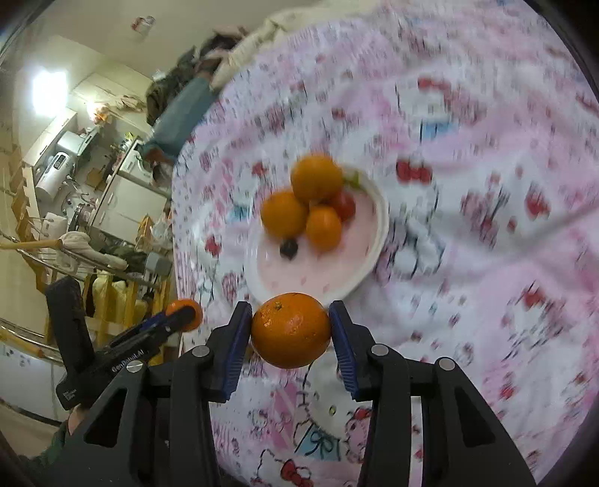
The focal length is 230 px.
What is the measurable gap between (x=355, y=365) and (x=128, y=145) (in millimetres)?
3225

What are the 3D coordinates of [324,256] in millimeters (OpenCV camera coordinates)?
(39, 8, 267)

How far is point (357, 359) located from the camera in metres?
0.073

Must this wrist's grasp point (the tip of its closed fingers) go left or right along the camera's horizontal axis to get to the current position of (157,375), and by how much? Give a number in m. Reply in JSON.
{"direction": "left", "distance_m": 0.049}

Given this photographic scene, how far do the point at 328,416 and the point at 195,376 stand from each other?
0.600 ft

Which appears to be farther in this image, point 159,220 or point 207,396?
point 159,220

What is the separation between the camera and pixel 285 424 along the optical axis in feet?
0.665

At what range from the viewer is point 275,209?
281 millimetres

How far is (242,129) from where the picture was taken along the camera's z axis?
43.3 centimetres

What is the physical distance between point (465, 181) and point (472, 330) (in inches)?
5.32

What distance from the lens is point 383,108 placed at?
0.888 feet

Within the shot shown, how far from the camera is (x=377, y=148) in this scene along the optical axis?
257mm

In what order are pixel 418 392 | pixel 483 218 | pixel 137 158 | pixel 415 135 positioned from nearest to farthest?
1. pixel 418 392
2. pixel 483 218
3. pixel 415 135
4. pixel 137 158

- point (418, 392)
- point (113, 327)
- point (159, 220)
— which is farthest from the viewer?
point (159, 220)

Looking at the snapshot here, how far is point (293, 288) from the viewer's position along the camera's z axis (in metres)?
0.272

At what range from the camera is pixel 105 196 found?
182.1 centimetres

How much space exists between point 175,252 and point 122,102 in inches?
114.54

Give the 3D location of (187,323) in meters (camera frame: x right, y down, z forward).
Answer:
(-0.106, 0.075, 0.211)

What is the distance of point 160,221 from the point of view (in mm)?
1860

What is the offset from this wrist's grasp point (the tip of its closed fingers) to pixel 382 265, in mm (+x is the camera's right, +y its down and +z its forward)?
(87, -21, 79)

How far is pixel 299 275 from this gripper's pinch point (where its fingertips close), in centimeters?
14.9

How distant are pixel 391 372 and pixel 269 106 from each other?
19.35 inches

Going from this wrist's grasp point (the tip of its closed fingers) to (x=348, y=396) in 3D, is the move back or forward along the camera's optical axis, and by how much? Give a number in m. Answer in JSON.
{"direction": "forward", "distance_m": 0.051}

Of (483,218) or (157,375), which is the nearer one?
(157,375)

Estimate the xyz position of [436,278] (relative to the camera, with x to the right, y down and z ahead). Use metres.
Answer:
(0.127, 0.025, 0.171)

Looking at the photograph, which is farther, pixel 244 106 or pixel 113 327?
pixel 113 327

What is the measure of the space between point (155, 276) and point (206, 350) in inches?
81.40
